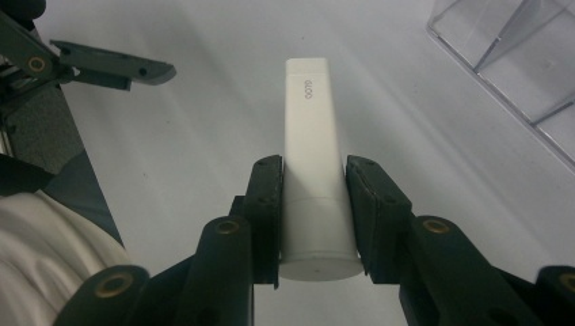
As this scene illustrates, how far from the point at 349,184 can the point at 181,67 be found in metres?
0.185

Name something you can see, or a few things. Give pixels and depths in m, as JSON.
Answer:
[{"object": "white tube", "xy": [312, 156], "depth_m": 0.086}]

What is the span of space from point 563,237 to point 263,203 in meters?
0.159

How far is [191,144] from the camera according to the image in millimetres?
208

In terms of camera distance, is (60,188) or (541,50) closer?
(541,50)

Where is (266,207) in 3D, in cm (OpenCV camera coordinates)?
(-0.5, 1.0, 7.0)

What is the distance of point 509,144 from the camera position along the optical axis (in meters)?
0.156

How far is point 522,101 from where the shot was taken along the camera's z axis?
15.7 cm

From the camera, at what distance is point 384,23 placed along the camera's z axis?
18.7cm

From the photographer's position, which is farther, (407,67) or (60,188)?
(60,188)

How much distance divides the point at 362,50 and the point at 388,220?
148 mm

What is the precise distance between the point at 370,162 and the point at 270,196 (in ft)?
0.122

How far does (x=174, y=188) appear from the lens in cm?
20.6

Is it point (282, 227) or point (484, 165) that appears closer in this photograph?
point (282, 227)

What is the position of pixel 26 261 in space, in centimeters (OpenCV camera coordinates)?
(-20.3, 7.7, 22.8)

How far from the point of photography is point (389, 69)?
181mm

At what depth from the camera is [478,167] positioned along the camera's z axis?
158mm

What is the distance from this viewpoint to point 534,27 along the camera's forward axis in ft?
0.533
